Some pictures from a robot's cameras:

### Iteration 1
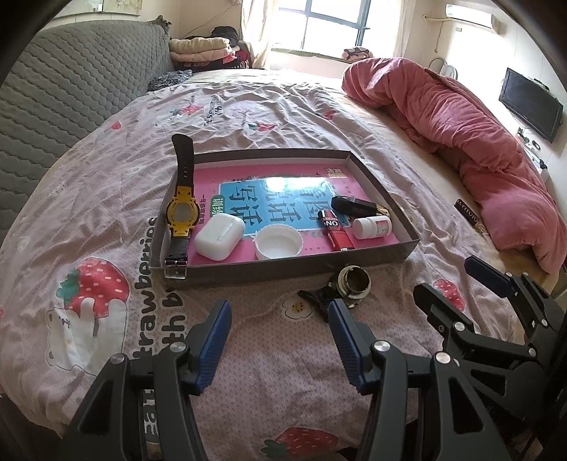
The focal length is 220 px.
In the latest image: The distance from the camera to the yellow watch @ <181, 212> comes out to 24 centimeters.
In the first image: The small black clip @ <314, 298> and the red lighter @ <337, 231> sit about 9 centimeters from each other.

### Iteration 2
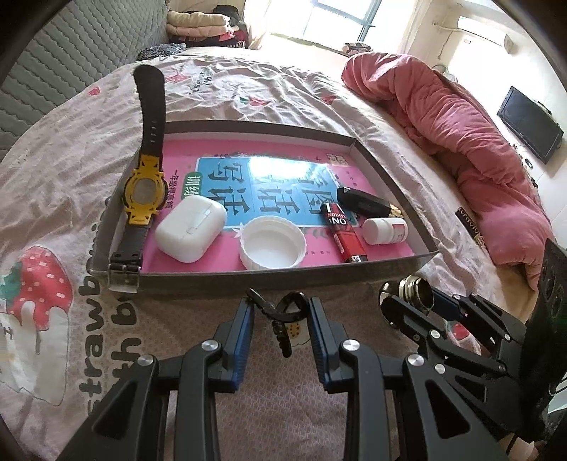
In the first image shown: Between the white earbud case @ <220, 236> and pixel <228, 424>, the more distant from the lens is the white earbud case @ <220, 236>.
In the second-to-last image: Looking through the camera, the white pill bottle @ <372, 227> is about 25 centimeters away.
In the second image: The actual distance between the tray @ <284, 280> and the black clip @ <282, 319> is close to 4 centimeters.
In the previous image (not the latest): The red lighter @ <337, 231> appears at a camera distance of 26 centimeters.
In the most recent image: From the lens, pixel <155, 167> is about 16 centimeters away.
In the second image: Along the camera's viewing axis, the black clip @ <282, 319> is 11 centimeters out.
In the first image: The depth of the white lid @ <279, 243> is 23 centimeters.
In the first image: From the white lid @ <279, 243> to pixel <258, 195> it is 10 centimeters.
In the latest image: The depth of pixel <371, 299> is 19 centimeters.
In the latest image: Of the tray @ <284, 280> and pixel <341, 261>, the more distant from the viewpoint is pixel <341, 261>.
